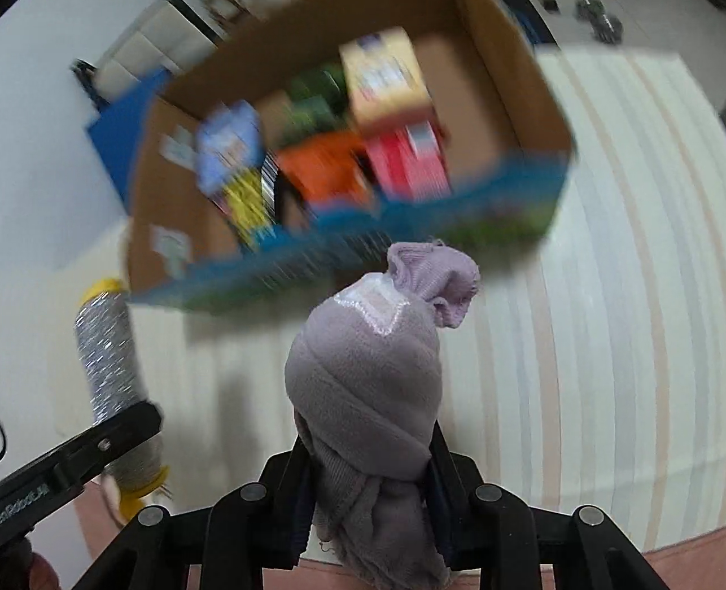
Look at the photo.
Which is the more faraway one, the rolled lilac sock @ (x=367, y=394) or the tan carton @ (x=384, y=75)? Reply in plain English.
The tan carton, it's more distant.

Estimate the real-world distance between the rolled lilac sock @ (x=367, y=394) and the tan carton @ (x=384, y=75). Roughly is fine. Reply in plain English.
Just about 10 inches.

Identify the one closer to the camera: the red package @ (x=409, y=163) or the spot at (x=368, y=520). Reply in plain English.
The nearer one is the spot at (x=368, y=520).

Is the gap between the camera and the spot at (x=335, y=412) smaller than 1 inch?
No.

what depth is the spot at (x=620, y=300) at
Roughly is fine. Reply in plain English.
About 8 inches from the camera.

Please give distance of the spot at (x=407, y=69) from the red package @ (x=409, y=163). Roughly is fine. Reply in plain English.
Close to 3 inches.

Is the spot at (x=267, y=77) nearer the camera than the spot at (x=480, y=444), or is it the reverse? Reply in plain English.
The spot at (x=480, y=444) sits closer.

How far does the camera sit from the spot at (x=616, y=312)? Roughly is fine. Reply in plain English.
The depth is 8 inches.

